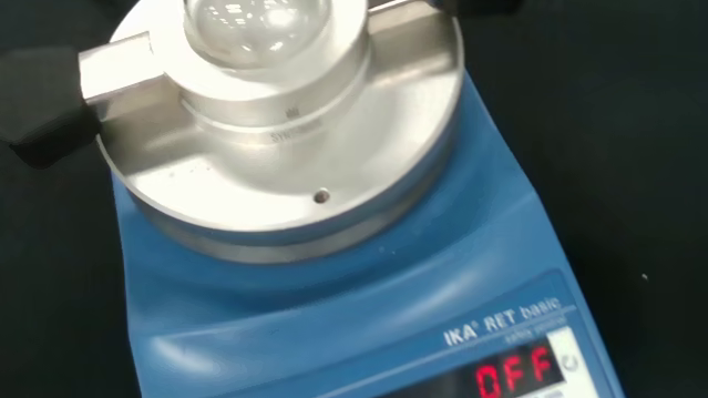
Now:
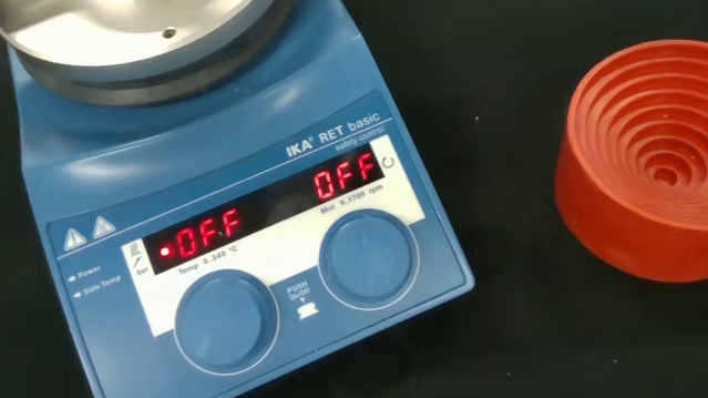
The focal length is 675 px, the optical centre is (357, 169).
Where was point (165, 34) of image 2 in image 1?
[316, 198]
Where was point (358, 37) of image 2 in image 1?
[532, 195]
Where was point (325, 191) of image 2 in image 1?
[490, 393]
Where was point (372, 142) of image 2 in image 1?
[551, 335]
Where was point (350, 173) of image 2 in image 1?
[522, 373]
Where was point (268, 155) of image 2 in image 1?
[422, 342]
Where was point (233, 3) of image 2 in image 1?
[397, 163]
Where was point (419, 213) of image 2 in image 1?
out of view
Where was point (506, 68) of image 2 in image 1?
[681, 215]
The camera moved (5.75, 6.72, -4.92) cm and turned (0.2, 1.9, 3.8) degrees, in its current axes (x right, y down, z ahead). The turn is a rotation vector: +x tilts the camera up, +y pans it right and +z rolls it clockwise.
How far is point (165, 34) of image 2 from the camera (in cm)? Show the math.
Same point in image 1: (316, 198)
Lens distortion: small
With the camera's turn undone = (316, 198) rotated by (-0.2, -1.9, -3.8) degrees = (296, 204)
Shift in y = 204 - 34 = 170 px
Pixels from centre = 204 - 169 = 35 px
Depth = (focal length * move down - pixels from centre * move ahead) / shift = (675 * 6.72 - 35 * (-4.92)) / 170 = (4536 - (-172.2)) / 170 = 4708.2 / 170 = 27.7 cm
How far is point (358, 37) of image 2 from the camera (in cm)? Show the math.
Same point in image 1: (532, 195)
Lens distortion: small
With the camera's turn undone = (532, 195) rotated by (-0.2, -1.9, -3.8) degrees = (510, 186)
Shift in x = 510 - 358 = 152 px
Pixels from centre = 510 - 357 = 153 px
Depth = (focal length * move right - pixels from centre * move ahead) / shift = (675 * 5.75 - 153 * (-4.92)) / 152 = (3881.25 - (-752.76)) / 152 = 4634.01 / 152 = 30.5 cm
